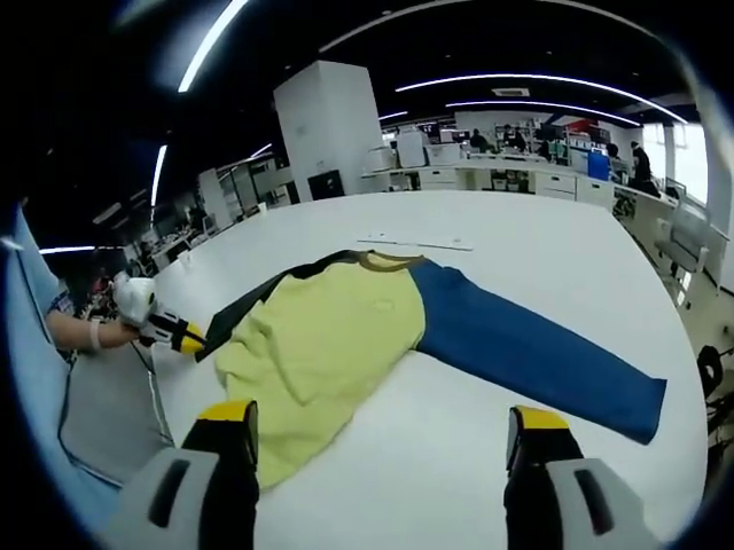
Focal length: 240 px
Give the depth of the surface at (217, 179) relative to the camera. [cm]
Maybe 450.4 centimeters.
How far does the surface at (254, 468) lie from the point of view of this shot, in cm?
About 6.5 centimeters from the camera.
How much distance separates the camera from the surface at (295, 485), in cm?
Close to 14.9 centimeters.
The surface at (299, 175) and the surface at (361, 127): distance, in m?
That's roughly 1.056 meters.
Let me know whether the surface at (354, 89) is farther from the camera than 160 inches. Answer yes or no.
no
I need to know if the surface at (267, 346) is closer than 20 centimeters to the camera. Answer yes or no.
no
